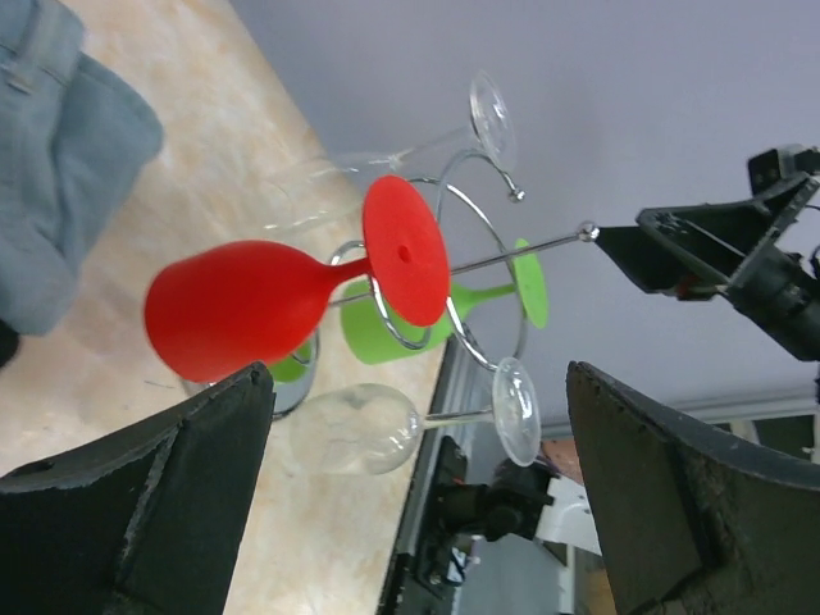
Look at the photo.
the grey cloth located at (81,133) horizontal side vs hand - Left.
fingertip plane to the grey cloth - 207 millimeters.
